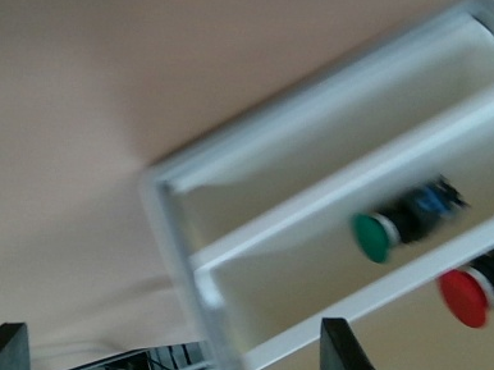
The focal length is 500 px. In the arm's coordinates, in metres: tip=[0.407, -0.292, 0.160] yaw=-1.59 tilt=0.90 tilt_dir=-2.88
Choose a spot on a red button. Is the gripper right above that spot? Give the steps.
Red button: pixel (463, 293)
Going straight down, the gripper lands at: (75, 23)
Gap right in the picture ≈ 0.169 m
Gap up in the picture ≈ -0.124 m
Picture right, in the arm's axes = (cos(yaw), sin(yaw)) = (cos(-1.59), sin(-1.59)) = (-0.019, -1.000)
Picture up, in the arm's axes = (-sin(yaw), cos(yaw)) = (1.000, -0.019)
Move = gap right * picture right + gap up * picture up = 0.169 * (-0.019, -1.000) + (-0.124) * (1.000, -0.019) = (-0.127, -0.167) m
Goal = tip + move = (0.407, -0.292) + (-0.127, -0.167) = (0.280, -0.459) m
Length of the move = sqrt((-0.127)^2 + (-0.167)^2) = 0.210 m
Lined up (within 0.02 m)? 0.210 >= 0.02, so no
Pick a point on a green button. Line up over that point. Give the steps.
Green button: pixel (375, 236)
Going straight down, the gripper lands at: (75, 23)
Gap right in the picture ≈ 0.152 m
Gap up in the picture ≈ -0.146 m
Picture right, in the arm's axes = (cos(yaw), sin(yaw)) = (cos(-1.59), sin(-1.59)) = (-0.019, -1.000)
Picture up, in the arm's axes = (-sin(yaw), cos(yaw)) = (1.000, -0.019)
Move = gap right * picture right + gap up * picture up = 0.152 * (-0.019, -1.000) + (-0.146) * (1.000, -0.019) = (-0.149, -0.149) m
Goal = tip + move = (0.407, -0.292) + (-0.149, -0.149) = (0.258, -0.441) m
Length of the move = sqrt((-0.149)^2 + (-0.149)^2) = 0.211 m
Lined up already (within 0.02 m)? 0.211 >= 0.02, so no
